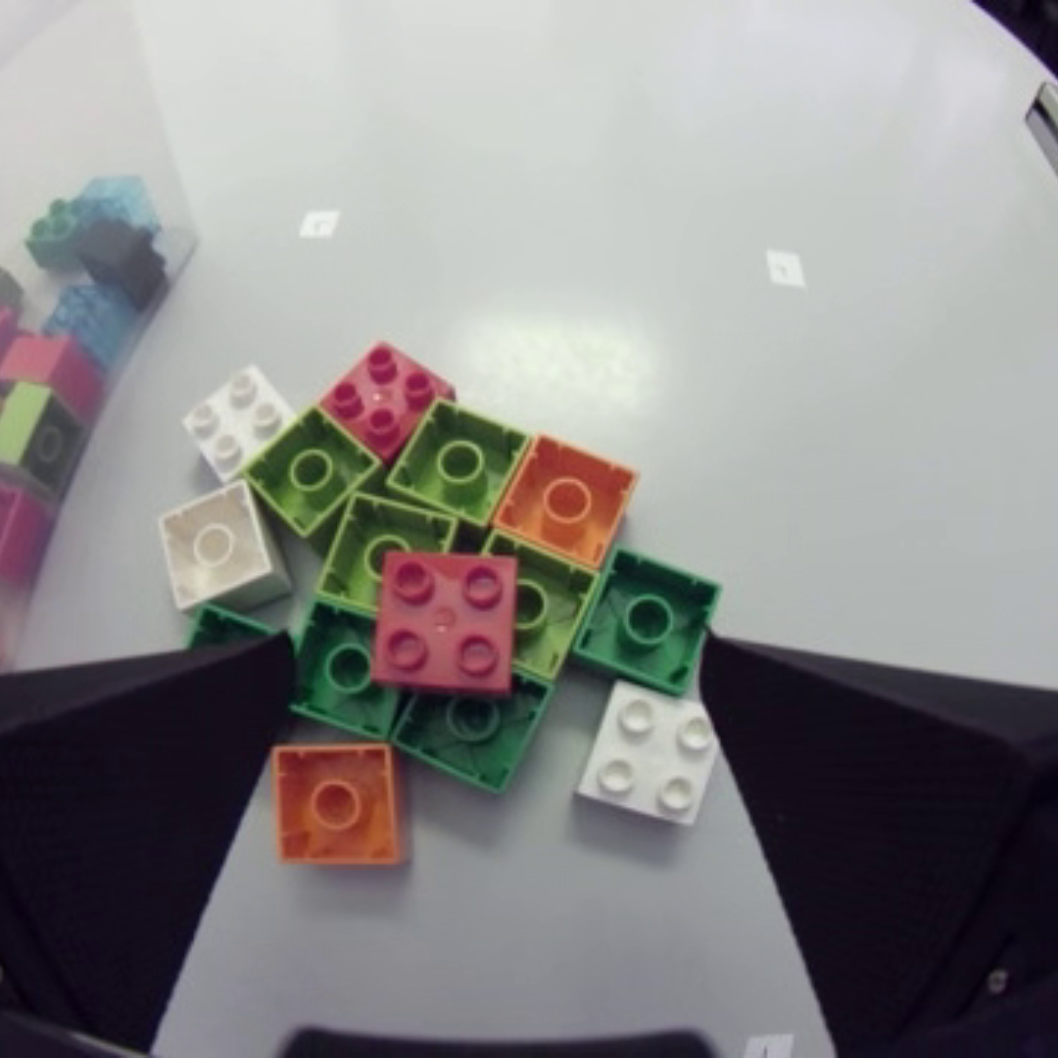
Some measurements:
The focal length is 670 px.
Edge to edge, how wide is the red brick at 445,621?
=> 3.1 cm
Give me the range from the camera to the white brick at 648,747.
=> 15.6 cm
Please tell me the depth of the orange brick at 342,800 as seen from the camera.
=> 15.6 cm
